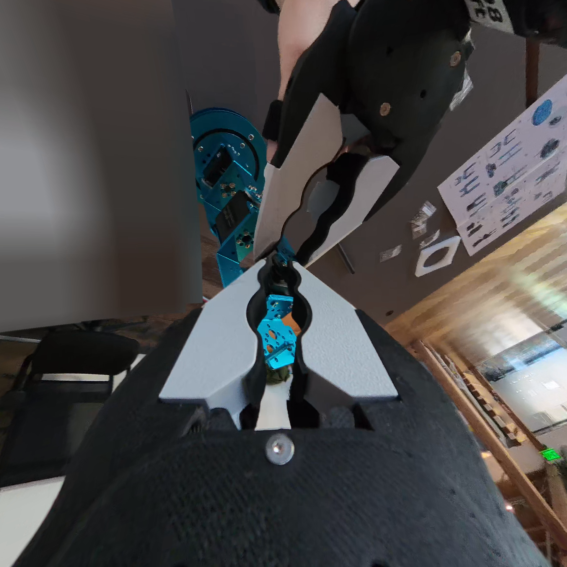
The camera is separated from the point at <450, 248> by 74 centimeters.
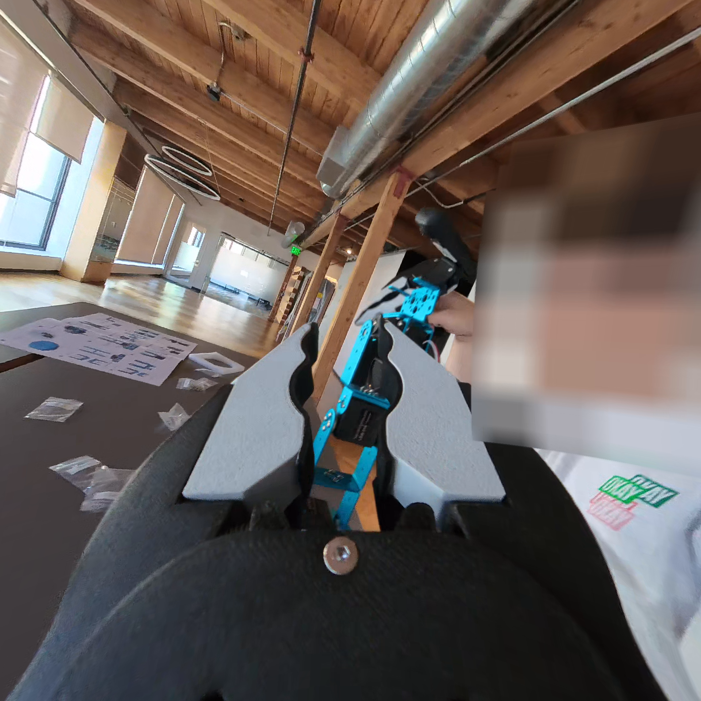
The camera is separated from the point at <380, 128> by 225 centimeters.
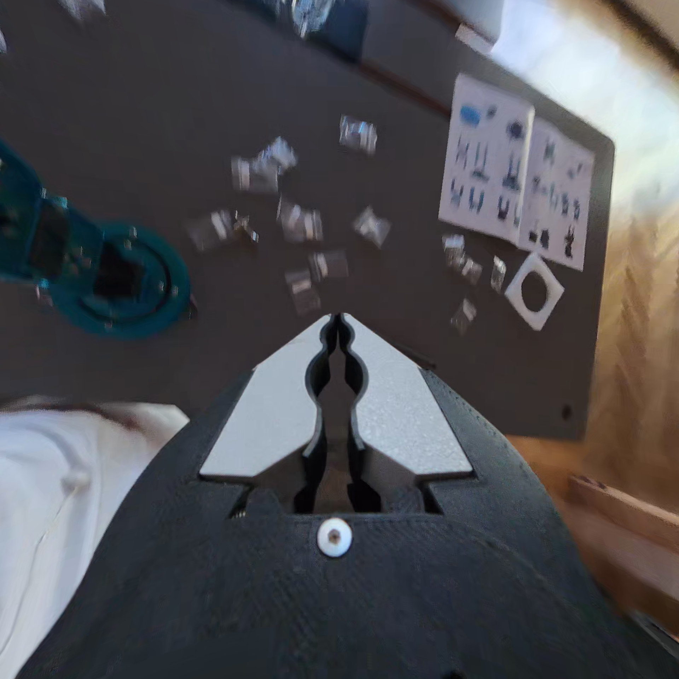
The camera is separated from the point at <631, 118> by 257 centimeters.
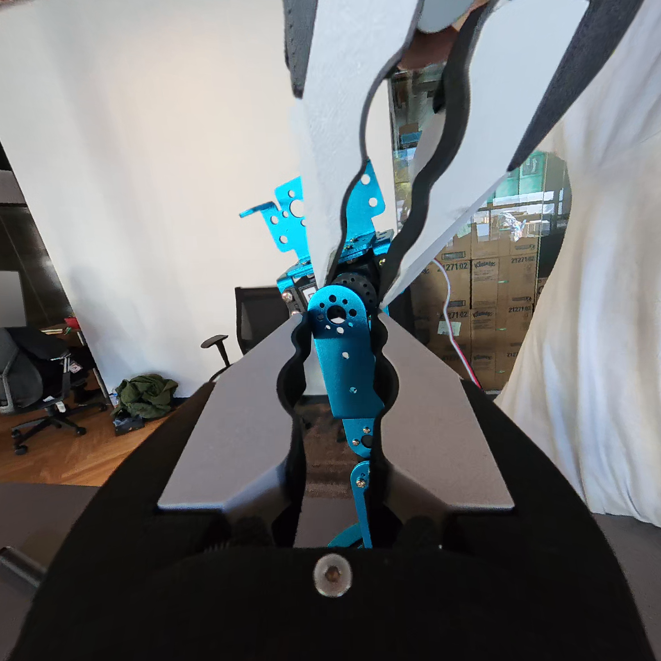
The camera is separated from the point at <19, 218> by 492 centimeters.
